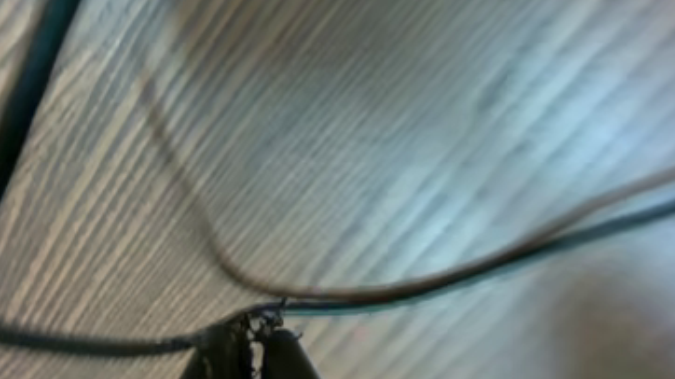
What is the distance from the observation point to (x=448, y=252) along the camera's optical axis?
21.1cm

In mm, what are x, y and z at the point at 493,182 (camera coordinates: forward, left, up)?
(198, -48, 3)

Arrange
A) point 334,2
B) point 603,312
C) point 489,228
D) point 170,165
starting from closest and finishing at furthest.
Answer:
1. point 334,2
2. point 170,165
3. point 489,228
4. point 603,312

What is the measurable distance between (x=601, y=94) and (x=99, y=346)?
0.623 feet

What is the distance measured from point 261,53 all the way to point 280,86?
0.012 metres

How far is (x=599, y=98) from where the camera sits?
0.609ft

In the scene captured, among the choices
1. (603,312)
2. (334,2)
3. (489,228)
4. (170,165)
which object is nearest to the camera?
(334,2)

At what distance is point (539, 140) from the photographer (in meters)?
0.191

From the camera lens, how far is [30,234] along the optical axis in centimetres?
19.5

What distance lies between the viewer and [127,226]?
196mm

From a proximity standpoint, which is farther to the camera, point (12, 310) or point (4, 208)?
point (12, 310)

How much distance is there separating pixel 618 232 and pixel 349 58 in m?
0.108

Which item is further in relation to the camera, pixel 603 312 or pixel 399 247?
pixel 603 312

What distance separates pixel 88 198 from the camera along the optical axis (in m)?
0.189

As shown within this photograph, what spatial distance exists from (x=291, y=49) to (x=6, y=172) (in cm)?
10.0

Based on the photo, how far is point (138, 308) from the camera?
214 mm

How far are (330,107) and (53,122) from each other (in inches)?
3.34

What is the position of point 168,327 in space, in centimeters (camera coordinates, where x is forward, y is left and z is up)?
(22.0, 6.2, -5.0)

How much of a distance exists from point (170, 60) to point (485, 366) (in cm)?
16.1

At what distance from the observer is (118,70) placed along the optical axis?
169mm

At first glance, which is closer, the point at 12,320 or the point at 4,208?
the point at 4,208

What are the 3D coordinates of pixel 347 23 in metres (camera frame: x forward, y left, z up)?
(0.168, -0.003, 0.046)

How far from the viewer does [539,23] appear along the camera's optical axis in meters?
0.172
